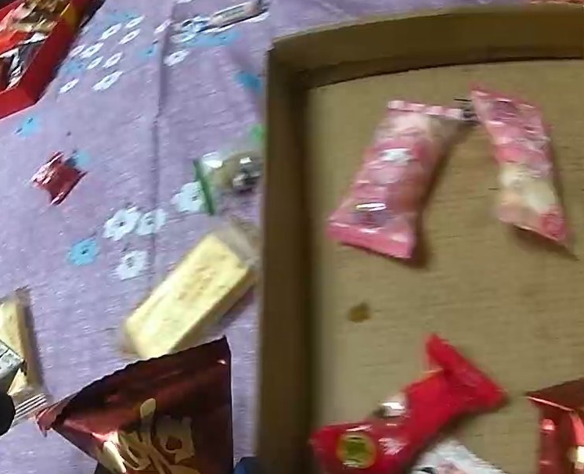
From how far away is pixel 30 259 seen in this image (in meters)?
0.29

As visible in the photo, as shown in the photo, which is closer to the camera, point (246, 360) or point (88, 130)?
point (246, 360)

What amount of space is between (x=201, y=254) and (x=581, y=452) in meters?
0.19

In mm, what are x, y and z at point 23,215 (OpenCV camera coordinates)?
(-199, -24, 325)

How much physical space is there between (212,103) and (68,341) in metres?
0.18

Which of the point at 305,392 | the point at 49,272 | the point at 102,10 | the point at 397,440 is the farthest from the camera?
the point at 102,10

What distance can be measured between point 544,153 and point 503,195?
0.03 metres

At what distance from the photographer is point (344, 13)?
328 mm

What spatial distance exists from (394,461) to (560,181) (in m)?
0.16

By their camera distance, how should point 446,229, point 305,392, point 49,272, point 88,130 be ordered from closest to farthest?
point 305,392 → point 446,229 → point 49,272 → point 88,130

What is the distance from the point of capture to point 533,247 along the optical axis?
7.84 inches

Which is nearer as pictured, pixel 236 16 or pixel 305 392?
pixel 305 392

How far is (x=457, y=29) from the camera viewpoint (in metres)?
0.26

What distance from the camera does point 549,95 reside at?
0.804 feet

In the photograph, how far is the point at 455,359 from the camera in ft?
0.55

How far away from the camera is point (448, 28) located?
0.838 ft

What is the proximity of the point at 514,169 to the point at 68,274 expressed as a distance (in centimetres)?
25.6

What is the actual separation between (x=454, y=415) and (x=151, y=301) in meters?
0.15

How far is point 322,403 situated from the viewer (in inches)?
7.46

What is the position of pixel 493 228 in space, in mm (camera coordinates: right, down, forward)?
(93, -8, 209)

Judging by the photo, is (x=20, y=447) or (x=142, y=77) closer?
(x=20, y=447)

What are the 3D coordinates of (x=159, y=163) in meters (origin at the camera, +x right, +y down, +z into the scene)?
(-0.083, -0.049, 0.301)

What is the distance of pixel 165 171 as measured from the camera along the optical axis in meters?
0.30
